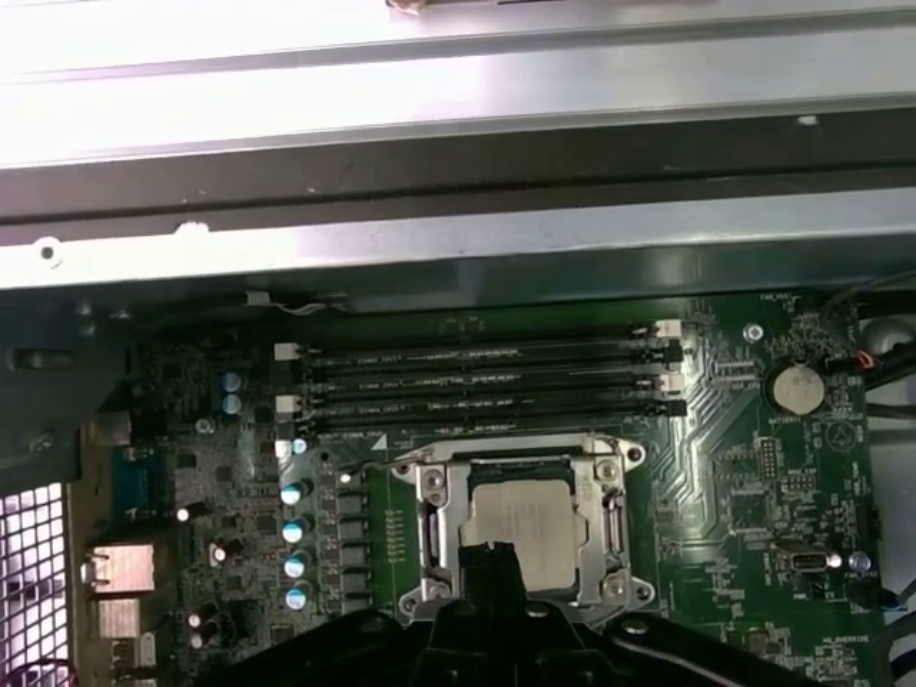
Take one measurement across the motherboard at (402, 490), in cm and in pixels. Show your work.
Physical size ≈ 30.3 cm
Edge pixels: (122, 490), (870, 490)
Size in the image = 870 − 122 = 748 px
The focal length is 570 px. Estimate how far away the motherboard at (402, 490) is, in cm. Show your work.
Depth = focal length × physical size / size in the image = 570 × 30.3 / 748 = 23.1 cm
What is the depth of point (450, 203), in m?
0.085
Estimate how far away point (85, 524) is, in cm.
20.7
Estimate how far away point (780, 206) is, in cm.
8.4
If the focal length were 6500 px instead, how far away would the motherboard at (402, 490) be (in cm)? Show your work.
Depth = focal length × physical size / size in the image = 6500 × 30.3 / 748 = 263.3 cm
